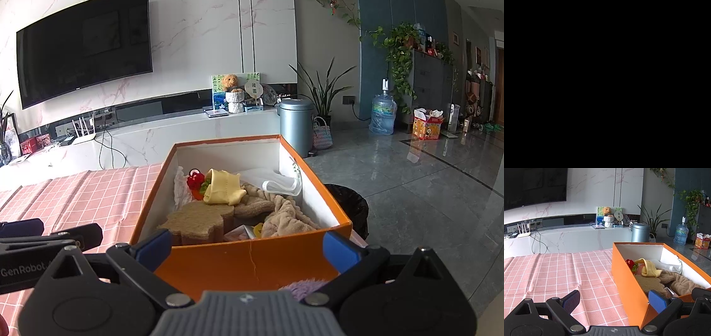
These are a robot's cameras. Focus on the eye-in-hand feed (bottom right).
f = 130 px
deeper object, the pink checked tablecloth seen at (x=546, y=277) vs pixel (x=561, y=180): pixel (x=561, y=180)
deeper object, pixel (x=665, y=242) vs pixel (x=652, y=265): pixel (x=665, y=242)
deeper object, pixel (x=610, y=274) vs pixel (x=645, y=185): pixel (x=645, y=185)
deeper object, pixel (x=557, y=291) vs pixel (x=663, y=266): pixel (x=663, y=266)
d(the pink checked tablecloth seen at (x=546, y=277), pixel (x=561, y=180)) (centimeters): 134
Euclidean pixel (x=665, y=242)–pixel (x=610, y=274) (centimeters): 202
